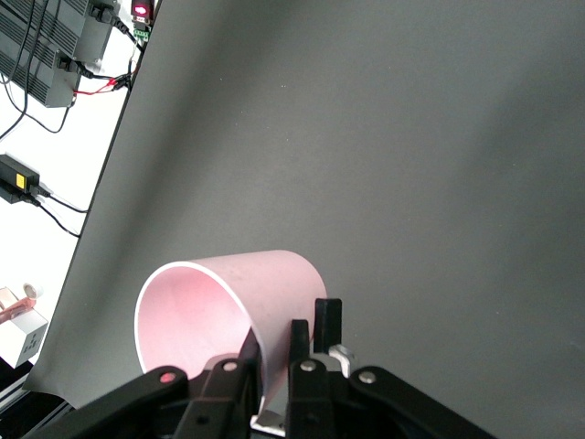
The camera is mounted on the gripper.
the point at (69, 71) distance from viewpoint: 63.5 cm
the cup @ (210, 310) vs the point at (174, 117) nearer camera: The cup @ (210, 310)
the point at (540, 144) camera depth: 46.7 cm
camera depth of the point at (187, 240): 70.0 cm
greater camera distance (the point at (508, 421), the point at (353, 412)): The point at (508, 421)
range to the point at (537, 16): 42.6 cm
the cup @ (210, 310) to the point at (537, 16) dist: 50.8 cm
